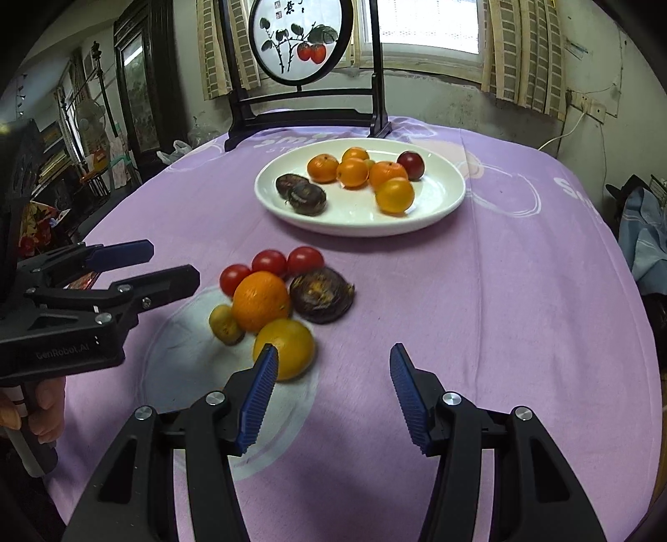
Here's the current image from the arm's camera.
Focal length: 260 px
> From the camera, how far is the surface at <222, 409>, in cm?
Approximately 7.0 centimetres
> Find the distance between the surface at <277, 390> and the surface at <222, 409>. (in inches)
Approximately 3.6 inches
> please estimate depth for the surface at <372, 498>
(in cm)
Approximately 10.6 centimetres
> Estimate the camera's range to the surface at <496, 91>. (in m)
Approximately 0.525 metres
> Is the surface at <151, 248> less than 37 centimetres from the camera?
Yes
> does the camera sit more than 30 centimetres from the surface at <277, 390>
No
